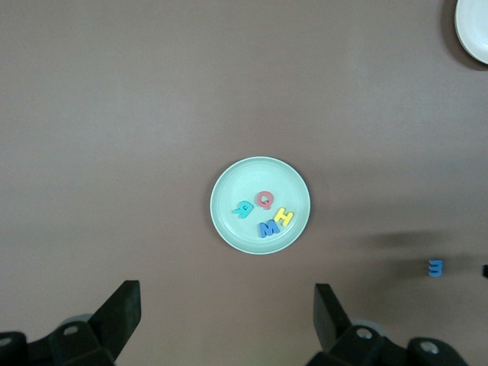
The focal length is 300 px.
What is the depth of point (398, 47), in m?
0.569
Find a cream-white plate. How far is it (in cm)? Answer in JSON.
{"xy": [474, 26], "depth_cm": 55.3}
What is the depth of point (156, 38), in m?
0.565
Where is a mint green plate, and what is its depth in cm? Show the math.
Position in the image: (252, 176)
Endpoints: (210, 205), (310, 205)
Size in the image = 310 - 210 = 100 px
Physical size ~ 20.0 cm
Distance = focal length * physical size / size in the image = 300 * 20.0 / 100 = 60.0 cm
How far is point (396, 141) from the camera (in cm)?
59.6
